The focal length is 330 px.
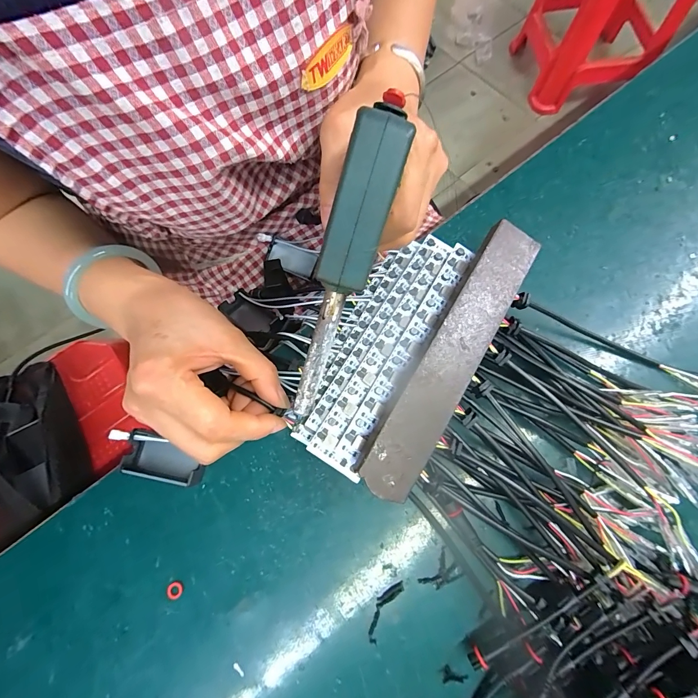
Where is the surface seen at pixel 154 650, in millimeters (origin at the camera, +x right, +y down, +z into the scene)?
(-122, 189, 207)

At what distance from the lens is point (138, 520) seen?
229 mm

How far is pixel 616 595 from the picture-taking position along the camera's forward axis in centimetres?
18.8

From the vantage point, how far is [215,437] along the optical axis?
186 mm

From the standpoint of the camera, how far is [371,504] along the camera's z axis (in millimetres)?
230

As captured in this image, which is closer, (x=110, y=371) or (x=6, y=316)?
(x=110, y=371)

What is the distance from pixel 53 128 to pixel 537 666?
380 mm

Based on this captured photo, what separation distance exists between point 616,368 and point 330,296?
0.760 feet

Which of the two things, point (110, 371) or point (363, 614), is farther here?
point (110, 371)

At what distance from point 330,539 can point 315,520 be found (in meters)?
0.016

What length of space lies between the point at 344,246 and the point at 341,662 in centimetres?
24.8

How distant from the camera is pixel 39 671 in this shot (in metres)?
0.206

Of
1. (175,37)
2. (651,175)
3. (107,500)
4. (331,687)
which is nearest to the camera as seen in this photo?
(175,37)

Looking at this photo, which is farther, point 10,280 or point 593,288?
point 10,280

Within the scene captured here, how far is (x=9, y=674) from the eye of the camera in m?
0.205

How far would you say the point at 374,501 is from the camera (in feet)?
0.755

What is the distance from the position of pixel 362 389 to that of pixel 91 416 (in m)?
0.462

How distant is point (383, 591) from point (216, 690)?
0.115 m

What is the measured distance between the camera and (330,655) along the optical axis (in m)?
0.206

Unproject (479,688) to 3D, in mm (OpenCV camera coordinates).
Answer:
(79, 204, 199)

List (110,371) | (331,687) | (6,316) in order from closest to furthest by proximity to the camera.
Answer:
1. (331,687)
2. (110,371)
3. (6,316)

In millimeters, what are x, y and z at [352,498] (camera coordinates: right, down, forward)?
(3, 105, 231)

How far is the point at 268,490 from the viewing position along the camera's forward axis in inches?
9.16
